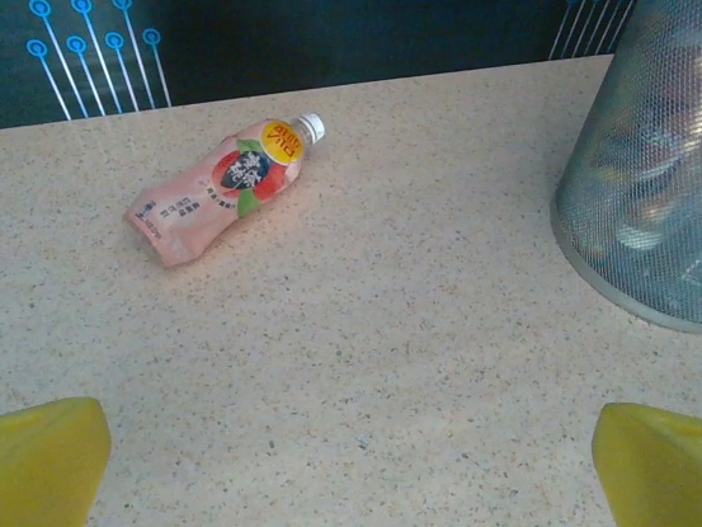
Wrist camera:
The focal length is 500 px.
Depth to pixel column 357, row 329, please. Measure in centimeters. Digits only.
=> 40.7
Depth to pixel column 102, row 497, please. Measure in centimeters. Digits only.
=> 32.3
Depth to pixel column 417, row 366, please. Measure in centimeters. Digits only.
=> 39.1
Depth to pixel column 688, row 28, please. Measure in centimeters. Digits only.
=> 29.6
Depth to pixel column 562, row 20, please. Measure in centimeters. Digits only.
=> 62.3
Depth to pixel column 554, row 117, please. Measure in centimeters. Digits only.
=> 59.1
